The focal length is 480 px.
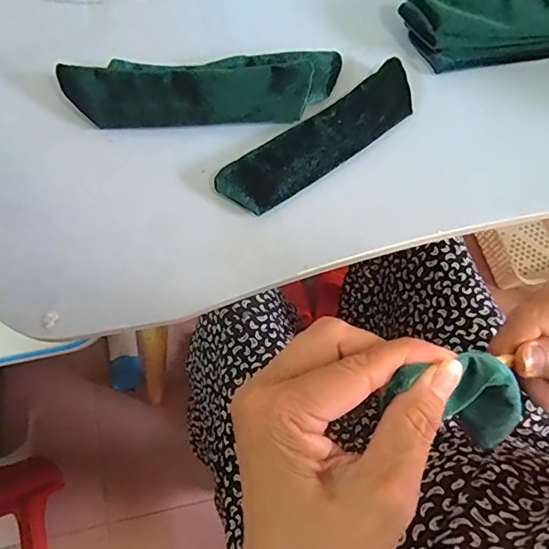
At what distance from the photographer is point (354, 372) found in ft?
0.621

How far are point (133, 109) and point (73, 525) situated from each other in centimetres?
81.1

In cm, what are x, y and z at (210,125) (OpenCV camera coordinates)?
(-4.7, -10.8, 35.2)

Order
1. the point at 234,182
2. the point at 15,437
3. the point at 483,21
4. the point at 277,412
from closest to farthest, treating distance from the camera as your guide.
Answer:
1. the point at 277,412
2. the point at 234,182
3. the point at 483,21
4. the point at 15,437

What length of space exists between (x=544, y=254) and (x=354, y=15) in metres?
0.833

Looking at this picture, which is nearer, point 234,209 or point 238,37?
point 234,209

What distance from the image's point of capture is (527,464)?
347 millimetres

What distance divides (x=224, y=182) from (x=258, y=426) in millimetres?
198

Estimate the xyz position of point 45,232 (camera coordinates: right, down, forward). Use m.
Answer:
(-0.155, -0.029, 0.328)

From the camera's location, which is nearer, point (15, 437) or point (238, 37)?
point (238, 37)

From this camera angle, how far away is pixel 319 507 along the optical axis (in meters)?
0.174

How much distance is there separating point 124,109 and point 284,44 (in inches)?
5.61

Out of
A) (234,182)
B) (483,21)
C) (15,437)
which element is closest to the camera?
(234,182)

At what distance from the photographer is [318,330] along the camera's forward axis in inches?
8.08

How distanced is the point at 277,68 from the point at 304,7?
0.301ft

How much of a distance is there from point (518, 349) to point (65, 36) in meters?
0.387

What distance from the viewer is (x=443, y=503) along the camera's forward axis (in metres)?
0.312

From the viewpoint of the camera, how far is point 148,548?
0.888 m

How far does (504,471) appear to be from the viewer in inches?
12.63

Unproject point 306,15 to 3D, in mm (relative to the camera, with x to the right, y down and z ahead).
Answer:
(27, -216, 403)

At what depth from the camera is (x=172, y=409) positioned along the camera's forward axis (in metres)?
0.974

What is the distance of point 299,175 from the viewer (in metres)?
0.346

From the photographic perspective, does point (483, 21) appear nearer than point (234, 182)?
No
